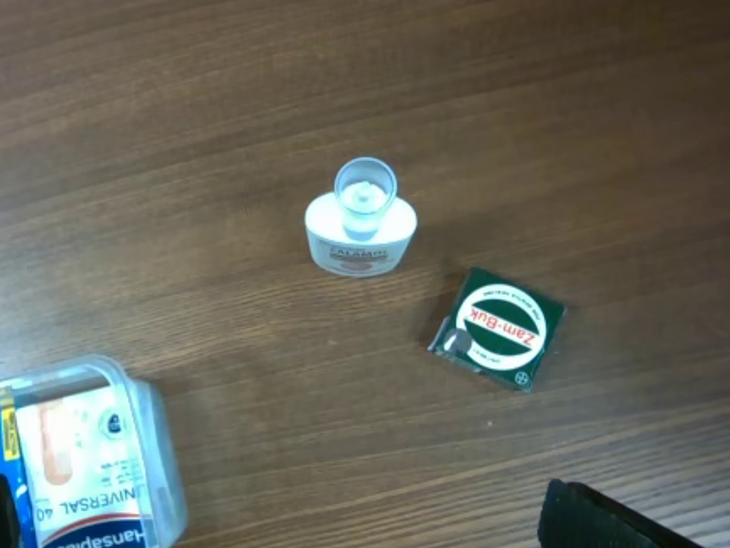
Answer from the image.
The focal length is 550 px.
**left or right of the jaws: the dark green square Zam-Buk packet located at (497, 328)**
right

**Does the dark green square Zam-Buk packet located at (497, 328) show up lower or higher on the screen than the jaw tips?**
higher

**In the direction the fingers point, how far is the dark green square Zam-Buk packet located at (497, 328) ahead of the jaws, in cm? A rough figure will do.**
25

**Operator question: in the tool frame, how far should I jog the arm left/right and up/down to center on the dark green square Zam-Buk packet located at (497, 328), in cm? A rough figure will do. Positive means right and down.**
13, 9

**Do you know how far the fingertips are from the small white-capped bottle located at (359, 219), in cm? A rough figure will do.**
21

